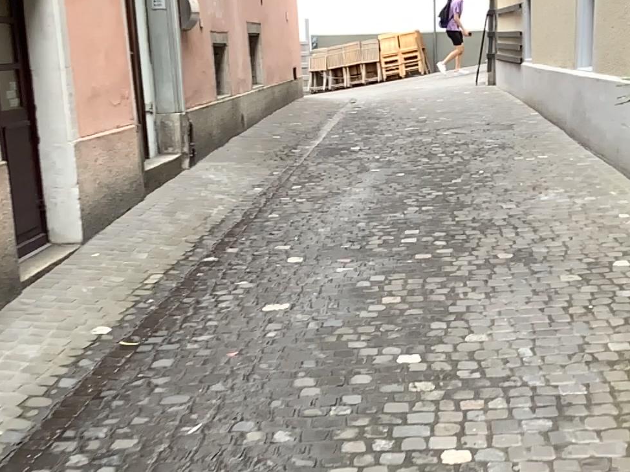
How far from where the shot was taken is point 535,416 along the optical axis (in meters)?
3.44

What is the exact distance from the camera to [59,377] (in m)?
4.18

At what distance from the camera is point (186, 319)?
4.92 meters

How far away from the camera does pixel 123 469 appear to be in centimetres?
333

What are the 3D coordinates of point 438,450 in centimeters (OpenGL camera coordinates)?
(39, -68, -325)

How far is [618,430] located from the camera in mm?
3264

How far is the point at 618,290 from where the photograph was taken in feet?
15.6

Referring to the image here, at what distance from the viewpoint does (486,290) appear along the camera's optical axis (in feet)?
16.1

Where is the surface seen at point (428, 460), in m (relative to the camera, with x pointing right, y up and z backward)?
(0.36, -0.70, -3.19)

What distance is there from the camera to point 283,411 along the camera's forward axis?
12.1 feet

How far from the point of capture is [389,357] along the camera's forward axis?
13.5 ft
